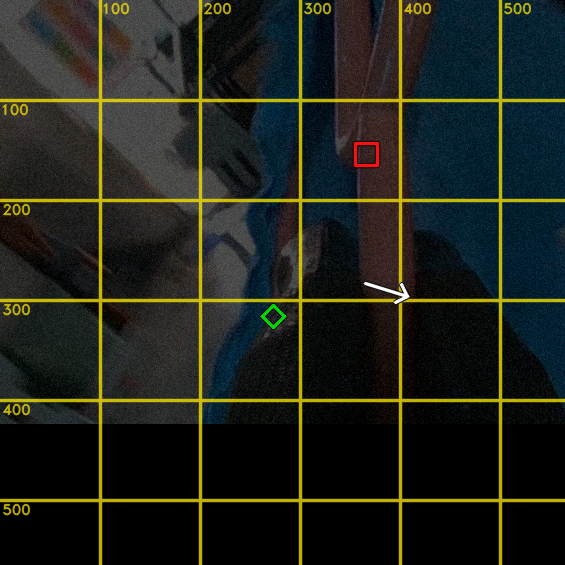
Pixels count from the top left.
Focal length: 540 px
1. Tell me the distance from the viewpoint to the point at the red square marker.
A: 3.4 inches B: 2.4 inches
A
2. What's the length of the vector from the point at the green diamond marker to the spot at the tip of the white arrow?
0.7 inches.
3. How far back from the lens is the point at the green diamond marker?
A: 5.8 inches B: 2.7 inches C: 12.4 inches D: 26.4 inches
B
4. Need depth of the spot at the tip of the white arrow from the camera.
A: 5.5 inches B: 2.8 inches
B
